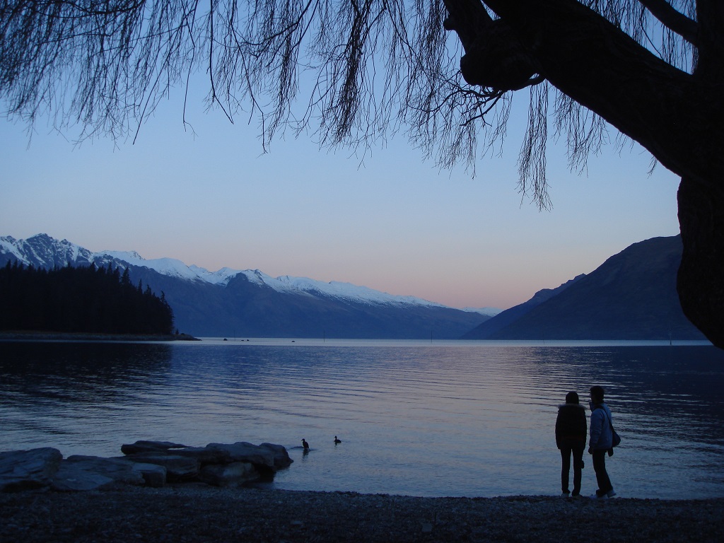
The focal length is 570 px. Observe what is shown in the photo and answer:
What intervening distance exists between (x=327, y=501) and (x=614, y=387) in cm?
3939

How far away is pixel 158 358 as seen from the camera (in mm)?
78500

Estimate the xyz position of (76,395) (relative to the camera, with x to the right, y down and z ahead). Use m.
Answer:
(-16.63, 7.22, 33.06)

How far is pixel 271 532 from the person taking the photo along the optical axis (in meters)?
6.27

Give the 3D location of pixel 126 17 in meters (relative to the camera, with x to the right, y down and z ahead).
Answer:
(-2.31, -2.49, 5.58)

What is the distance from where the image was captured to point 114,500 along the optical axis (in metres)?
8.59

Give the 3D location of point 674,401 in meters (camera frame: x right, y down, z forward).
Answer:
(19.10, 7.94, 34.78)

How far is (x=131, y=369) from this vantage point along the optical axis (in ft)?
183

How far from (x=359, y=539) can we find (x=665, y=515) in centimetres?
456

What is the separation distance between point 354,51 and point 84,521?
19.4 ft

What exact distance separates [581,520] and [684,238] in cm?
484

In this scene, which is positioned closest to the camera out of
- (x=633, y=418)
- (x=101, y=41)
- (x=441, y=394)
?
(x=101, y=41)

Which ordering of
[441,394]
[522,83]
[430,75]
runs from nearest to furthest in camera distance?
[522,83], [430,75], [441,394]

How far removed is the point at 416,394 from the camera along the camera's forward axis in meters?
39.1

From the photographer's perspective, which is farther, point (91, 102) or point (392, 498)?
point (392, 498)

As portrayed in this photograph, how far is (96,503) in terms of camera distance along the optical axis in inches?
319

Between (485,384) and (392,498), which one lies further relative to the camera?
(485,384)

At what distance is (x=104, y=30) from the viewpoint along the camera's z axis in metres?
5.68

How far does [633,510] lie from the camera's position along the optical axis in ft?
28.6

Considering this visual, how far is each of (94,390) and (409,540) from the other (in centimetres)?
3507

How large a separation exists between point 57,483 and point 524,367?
69.8 m

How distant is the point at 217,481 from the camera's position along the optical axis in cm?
1425
